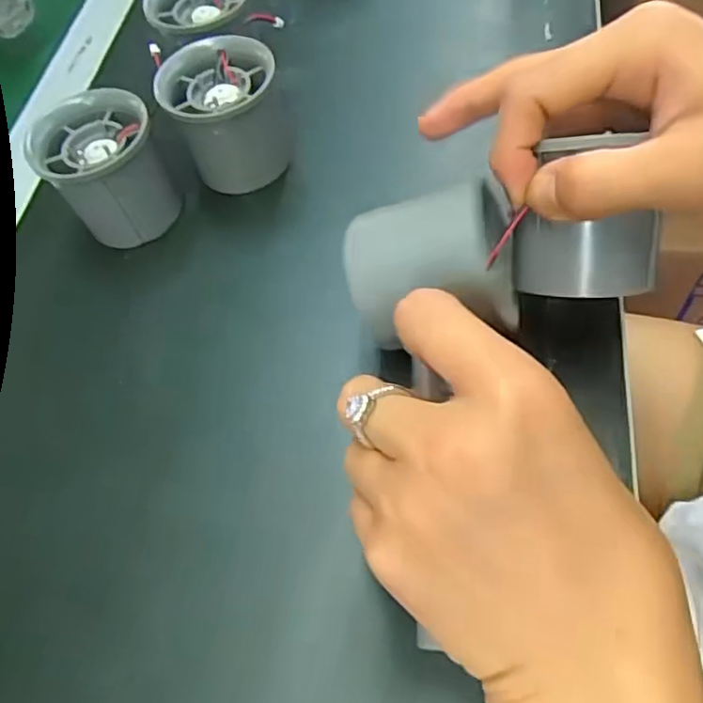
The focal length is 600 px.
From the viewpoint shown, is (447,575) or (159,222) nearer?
(447,575)

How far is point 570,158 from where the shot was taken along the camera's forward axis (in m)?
0.19

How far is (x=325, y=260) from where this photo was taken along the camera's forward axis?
308 millimetres

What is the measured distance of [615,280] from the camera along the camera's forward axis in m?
0.20

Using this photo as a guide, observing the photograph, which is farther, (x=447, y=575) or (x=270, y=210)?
(x=270, y=210)

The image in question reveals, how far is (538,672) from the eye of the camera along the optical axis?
0.451ft

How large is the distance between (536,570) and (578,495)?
20 millimetres

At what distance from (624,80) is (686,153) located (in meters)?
0.03

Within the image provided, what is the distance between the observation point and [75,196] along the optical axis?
0.890ft

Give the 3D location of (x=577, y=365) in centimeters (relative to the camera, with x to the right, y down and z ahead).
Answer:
(9.0, 0.5, 23.9)

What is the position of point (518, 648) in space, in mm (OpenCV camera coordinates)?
(38, 68, 139)

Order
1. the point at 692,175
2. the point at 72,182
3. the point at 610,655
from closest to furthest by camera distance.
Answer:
the point at 610,655 → the point at 692,175 → the point at 72,182

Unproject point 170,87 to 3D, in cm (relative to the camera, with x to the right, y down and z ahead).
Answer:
(-8.5, -12.4, 28.3)

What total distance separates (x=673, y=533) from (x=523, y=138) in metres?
0.28

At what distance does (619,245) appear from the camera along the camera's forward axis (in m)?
0.20

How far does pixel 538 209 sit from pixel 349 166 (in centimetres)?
15.5

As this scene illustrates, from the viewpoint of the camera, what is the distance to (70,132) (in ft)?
0.92

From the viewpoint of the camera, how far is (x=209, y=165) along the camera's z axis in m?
0.30

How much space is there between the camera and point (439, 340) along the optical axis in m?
0.16

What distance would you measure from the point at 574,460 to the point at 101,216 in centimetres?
23.9

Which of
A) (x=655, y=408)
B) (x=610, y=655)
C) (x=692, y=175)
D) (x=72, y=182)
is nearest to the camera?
(x=610, y=655)

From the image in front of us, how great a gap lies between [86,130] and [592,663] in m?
0.29

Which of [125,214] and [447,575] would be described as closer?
[447,575]
